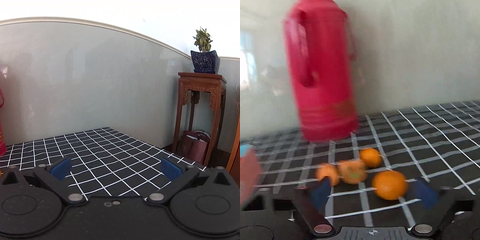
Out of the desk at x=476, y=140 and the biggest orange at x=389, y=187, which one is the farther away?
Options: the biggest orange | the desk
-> the desk
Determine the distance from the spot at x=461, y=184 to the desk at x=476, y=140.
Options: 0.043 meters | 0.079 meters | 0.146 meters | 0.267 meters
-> 0.146 meters
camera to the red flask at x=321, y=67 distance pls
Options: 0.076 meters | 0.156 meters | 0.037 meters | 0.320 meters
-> 0.320 meters
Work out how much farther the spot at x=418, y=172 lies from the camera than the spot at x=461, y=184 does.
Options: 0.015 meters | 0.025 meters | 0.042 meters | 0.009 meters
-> 0.042 meters
